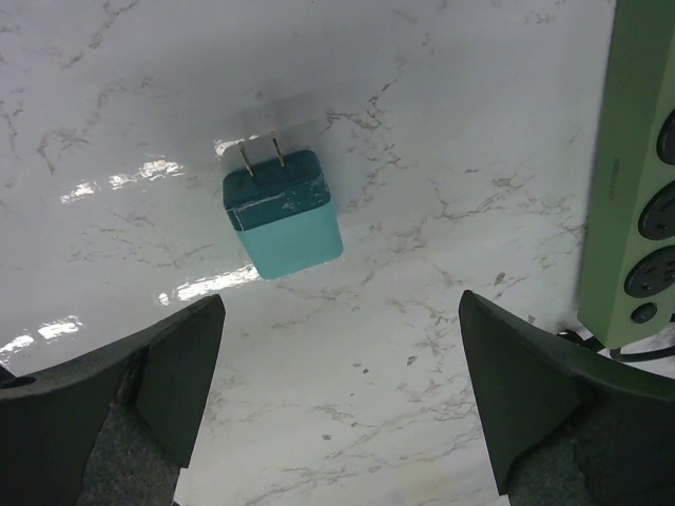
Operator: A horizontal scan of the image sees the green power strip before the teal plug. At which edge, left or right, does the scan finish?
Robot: left
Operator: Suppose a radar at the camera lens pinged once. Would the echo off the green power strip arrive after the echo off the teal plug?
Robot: yes
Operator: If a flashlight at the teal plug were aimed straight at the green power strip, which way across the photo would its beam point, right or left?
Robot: right
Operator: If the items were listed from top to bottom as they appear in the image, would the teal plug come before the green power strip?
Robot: yes
